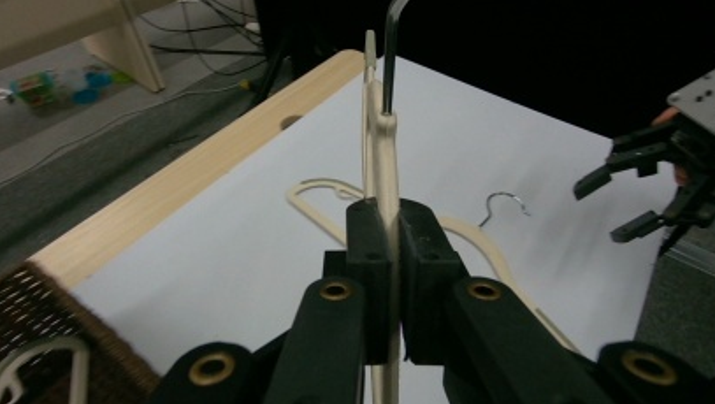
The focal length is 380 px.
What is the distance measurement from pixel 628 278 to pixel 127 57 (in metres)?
1.882

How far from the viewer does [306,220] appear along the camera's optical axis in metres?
0.469

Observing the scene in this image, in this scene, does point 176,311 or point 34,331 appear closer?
point 34,331

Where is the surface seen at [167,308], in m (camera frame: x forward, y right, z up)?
(0.392, -0.197, -0.110)

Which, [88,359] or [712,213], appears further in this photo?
[88,359]

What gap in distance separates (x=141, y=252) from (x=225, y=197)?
0.377ft

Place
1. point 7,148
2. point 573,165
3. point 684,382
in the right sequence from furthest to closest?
point 7,148 > point 573,165 > point 684,382

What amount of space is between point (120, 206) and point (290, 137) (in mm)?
246

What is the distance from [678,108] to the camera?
32.4 cm

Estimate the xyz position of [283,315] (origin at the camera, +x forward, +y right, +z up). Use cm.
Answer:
(39.1, -7.6, -11.7)

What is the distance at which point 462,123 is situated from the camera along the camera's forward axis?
0.594 metres

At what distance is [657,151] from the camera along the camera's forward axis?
0.357 metres

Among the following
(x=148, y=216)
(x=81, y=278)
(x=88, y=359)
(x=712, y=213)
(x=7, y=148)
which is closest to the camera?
(x=712, y=213)

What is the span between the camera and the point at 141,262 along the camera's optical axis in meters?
0.425

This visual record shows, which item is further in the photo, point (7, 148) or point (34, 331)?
point (7, 148)

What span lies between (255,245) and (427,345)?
0.389 meters

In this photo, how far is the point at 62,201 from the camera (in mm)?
1277

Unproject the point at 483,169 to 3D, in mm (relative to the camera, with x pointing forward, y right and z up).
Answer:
(532, 176, 45)

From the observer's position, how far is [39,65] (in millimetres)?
1783

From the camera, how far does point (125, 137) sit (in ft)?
4.836

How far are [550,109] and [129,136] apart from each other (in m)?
1.486

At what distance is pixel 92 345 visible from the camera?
36.1 centimetres

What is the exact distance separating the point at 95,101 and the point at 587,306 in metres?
1.903
